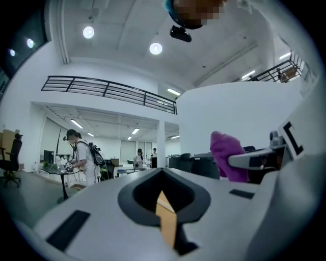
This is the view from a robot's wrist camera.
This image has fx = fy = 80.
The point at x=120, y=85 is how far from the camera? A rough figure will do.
2.5 m or so.
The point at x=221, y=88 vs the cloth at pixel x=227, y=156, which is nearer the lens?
the cloth at pixel x=227, y=156
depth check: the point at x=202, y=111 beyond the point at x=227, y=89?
yep
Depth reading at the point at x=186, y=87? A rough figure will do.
Maybe 4.7 m.
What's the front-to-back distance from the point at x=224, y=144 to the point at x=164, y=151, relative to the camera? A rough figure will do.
It's 2.5 m farther away.
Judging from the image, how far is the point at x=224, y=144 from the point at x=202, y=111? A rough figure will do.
Somewhere around 2.5 m.
